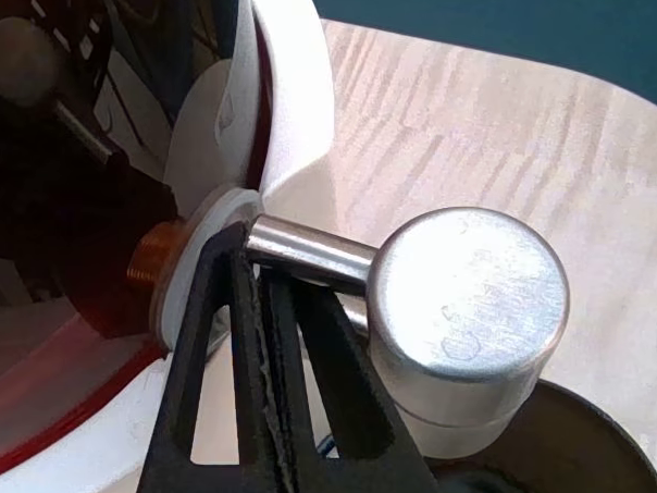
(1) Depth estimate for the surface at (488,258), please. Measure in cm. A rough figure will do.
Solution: It's roughly 10 cm from the lens.
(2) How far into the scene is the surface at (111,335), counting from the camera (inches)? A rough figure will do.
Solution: Depth: 4 in.
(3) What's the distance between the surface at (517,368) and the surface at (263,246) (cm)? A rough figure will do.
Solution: approx 4 cm
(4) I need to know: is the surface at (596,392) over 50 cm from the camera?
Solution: No.
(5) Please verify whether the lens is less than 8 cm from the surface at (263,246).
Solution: No.
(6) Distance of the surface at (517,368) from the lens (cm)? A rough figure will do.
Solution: Approximately 9 cm.
